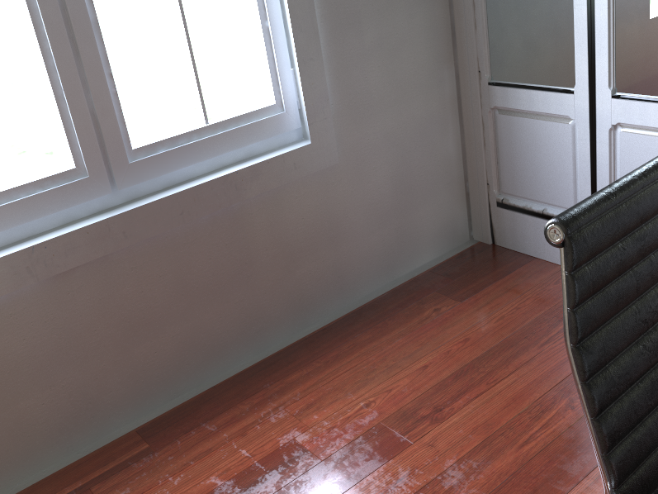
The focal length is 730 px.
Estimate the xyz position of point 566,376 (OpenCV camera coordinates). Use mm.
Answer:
(746, 405, 2297)

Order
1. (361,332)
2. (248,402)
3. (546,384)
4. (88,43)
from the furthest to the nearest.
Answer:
(361,332)
(248,402)
(546,384)
(88,43)

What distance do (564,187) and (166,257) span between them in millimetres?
1510

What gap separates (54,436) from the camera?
91.2 inches

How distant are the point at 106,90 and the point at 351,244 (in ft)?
3.65

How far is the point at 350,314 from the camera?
2852 millimetres

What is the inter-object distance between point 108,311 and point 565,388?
4.71 feet

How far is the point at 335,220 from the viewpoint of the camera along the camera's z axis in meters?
2.79

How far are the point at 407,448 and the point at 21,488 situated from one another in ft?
3.83

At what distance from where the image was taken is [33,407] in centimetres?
225

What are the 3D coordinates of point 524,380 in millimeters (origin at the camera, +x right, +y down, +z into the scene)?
(617, 420, 2315)

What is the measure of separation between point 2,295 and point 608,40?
80.8 inches

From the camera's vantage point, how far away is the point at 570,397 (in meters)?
2.20

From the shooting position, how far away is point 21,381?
221cm

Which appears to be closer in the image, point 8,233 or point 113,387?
point 8,233

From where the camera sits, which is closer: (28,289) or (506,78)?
(28,289)

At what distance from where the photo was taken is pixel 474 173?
3116 millimetres

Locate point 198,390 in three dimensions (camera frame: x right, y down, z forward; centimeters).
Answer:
(-45, 50, 258)

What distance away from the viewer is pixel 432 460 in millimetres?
2061

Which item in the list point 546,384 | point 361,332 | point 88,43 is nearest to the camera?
point 88,43

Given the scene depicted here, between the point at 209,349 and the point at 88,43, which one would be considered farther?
the point at 209,349

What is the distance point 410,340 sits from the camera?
8.59ft

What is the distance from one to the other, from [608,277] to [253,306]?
1.79m
